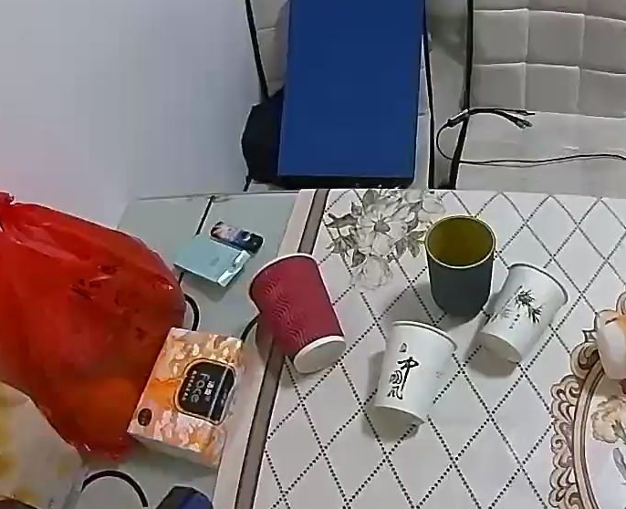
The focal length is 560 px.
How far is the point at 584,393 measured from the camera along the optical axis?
0.527 metres

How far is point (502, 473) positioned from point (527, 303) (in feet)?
0.586

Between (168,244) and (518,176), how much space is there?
75.5 cm

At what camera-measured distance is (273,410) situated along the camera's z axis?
1.976 ft

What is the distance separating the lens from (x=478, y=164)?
3.915 feet

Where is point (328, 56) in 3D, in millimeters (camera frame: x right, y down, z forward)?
(19, -436, 1180)

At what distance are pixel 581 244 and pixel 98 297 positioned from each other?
0.581 metres

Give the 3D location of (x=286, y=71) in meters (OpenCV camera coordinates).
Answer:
(-0.073, -0.405, 1.202)

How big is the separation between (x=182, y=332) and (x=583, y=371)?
45.6 cm

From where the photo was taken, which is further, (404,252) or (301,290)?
(404,252)

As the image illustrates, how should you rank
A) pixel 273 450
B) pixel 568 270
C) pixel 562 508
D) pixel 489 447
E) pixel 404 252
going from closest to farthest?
pixel 562 508, pixel 489 447, pixel 273 450, pixel 568 270, pixel 404 252

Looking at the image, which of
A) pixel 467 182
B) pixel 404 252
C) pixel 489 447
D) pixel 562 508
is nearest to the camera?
pixel 562 508

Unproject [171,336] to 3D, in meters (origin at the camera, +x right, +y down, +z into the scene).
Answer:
(-0.167, 0.090, 0.633)

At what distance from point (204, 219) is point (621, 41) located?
0.992 m

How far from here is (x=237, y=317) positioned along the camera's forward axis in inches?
27.36

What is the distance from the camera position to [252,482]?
1.825 feet

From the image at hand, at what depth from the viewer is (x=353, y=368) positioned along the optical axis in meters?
0.612

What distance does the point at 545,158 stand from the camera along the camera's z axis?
1171 millimetres

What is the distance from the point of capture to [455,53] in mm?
2202

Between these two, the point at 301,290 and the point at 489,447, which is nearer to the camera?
the point at 489,447

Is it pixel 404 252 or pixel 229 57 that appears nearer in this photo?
pixel 404 252

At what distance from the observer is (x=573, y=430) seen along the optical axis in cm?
50.7

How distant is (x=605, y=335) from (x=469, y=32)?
91.2 centimetres
